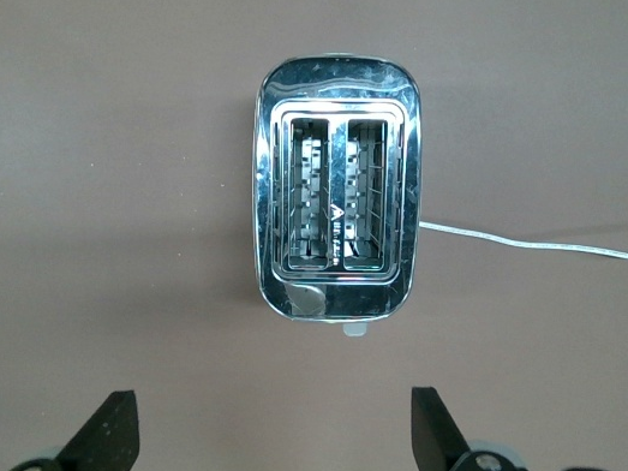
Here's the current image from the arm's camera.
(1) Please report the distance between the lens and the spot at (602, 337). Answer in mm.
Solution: about 638 mm
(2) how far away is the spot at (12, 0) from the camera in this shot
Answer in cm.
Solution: about 56.8 cm
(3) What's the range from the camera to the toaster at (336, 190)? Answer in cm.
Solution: about 42.3 cm
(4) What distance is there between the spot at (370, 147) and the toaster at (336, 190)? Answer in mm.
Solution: about 62 mm
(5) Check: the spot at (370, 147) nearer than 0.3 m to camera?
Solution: no
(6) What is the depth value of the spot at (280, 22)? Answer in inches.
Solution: about 22.5 in
